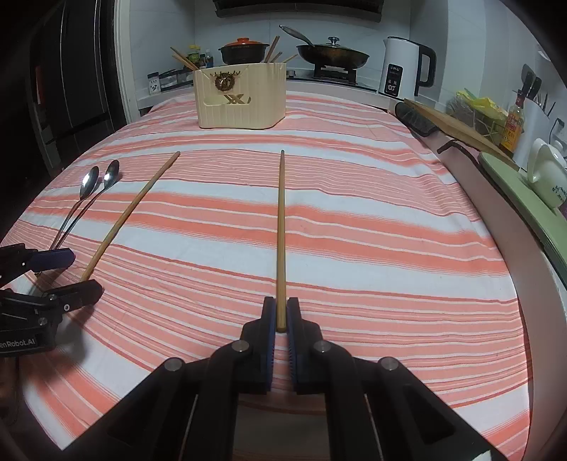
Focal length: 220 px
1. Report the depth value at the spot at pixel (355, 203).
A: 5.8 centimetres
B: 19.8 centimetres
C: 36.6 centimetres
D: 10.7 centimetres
B
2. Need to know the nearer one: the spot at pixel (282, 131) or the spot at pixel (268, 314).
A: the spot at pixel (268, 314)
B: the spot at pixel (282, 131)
A
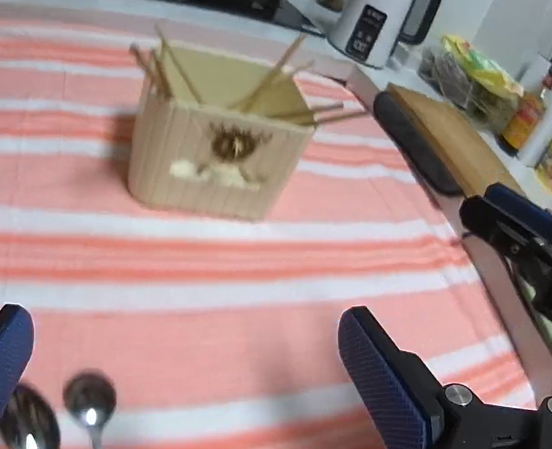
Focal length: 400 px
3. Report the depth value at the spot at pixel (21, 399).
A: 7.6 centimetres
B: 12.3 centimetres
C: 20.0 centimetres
C
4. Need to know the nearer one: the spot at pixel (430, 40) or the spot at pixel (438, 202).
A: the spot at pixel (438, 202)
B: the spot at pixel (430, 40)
A
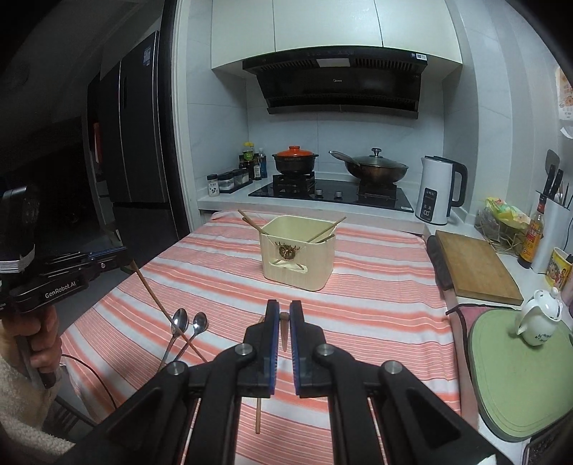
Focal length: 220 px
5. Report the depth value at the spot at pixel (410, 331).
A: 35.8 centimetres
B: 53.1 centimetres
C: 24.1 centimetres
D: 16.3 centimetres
A
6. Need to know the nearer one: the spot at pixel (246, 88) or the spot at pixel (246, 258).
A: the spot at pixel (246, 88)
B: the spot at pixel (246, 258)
B
